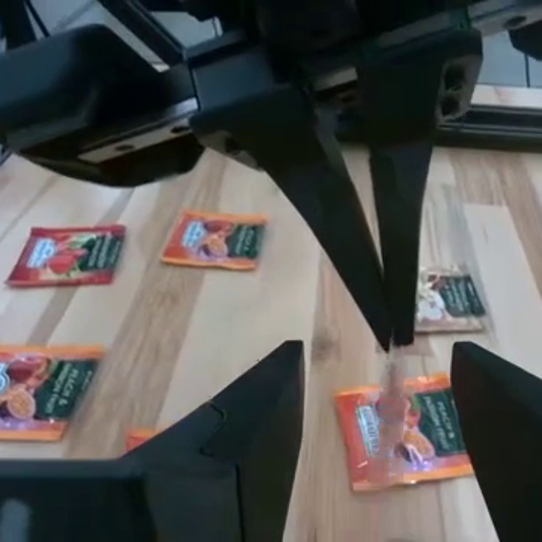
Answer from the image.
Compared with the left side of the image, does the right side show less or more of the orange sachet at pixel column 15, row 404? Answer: less
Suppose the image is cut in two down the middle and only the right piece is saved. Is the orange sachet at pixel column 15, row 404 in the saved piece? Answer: no
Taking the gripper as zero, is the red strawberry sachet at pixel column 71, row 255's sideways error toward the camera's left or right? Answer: left
